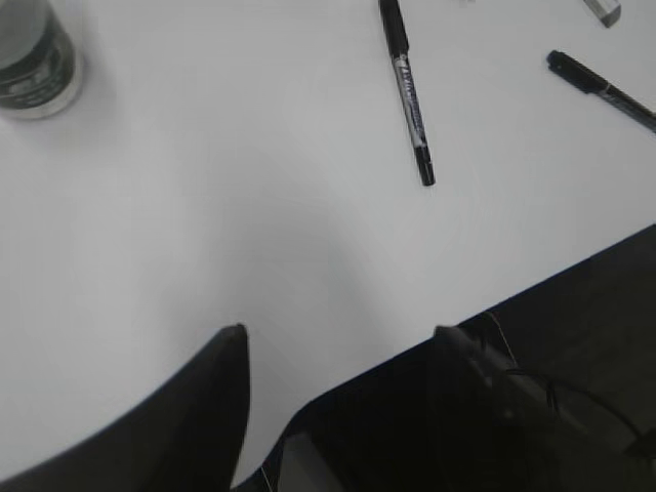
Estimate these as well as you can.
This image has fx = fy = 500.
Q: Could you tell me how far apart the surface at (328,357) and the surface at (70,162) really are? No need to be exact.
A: 0.20 m
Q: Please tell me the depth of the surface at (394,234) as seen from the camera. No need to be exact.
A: 0.34 m
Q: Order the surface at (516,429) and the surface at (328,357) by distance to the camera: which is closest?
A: the surface at (516,429)
